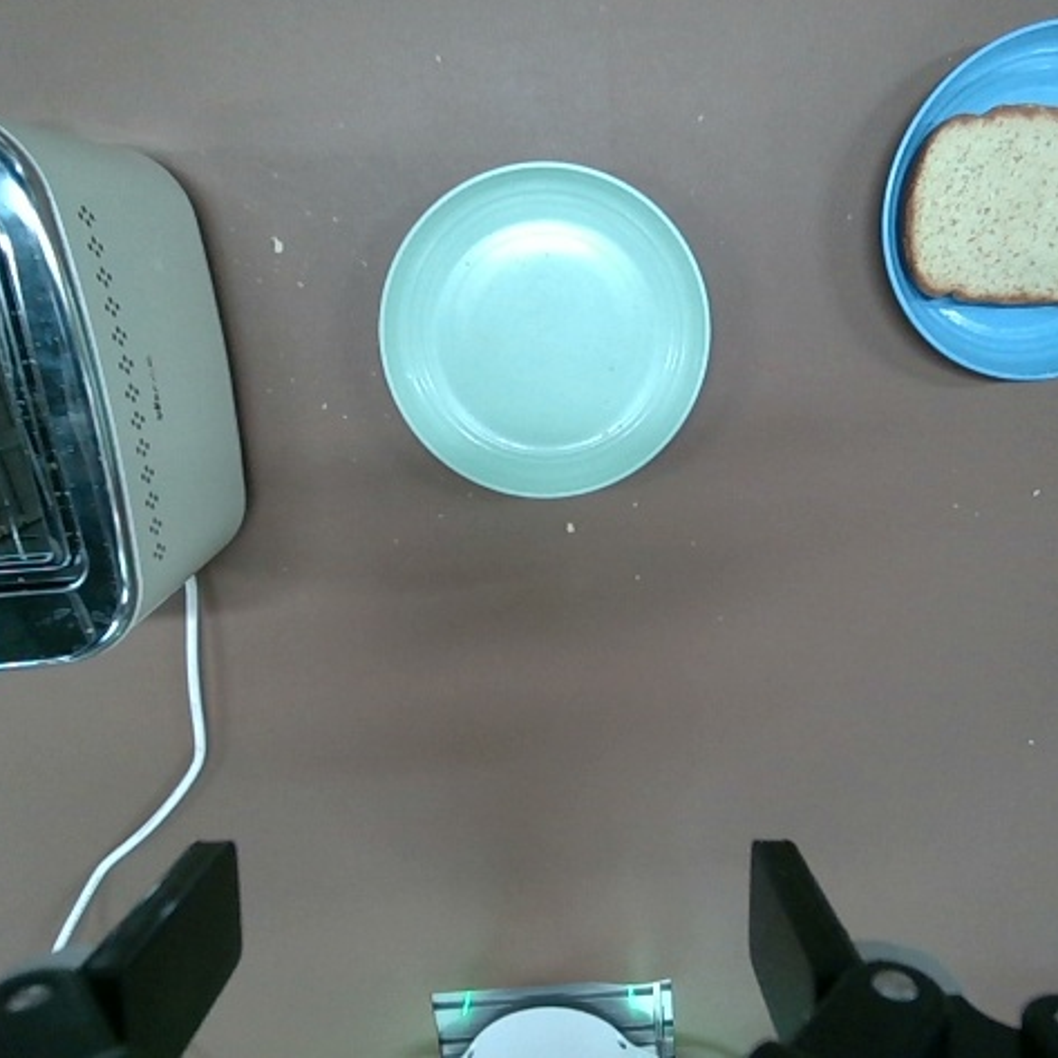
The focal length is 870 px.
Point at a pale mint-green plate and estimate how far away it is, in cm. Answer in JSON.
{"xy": [542, 298], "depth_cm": 53.4}
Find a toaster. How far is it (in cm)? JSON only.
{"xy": [25, 262], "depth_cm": 35.7}
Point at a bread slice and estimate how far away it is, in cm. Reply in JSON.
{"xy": [1025, 195], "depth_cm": 50.1}
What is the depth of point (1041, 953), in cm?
69.7
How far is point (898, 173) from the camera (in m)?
0.51
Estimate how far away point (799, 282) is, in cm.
53.9
